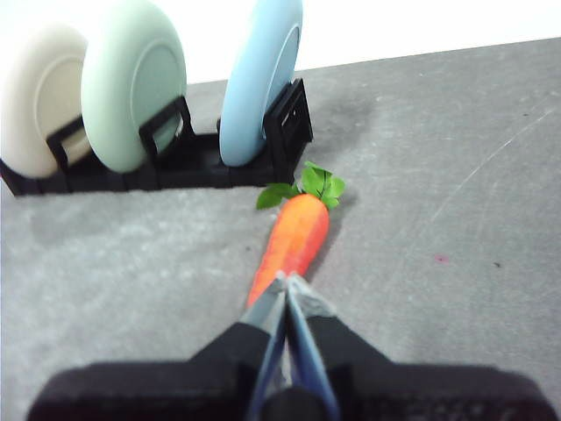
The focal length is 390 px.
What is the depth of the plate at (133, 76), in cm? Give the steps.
True size ≈ 16.4 cm
Opposite edges: (91, 144), (167, 17)
Apparent size = sqrt((167 - 91)^2 + (144 - 17)^2) = 148 px
Distance from the camera = focal length * true size / apparent size = 390 * 16.4 / 148 = 43.2 cm
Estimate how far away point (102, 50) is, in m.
0.36
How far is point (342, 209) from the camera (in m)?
0.37
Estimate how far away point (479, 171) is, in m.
0.37
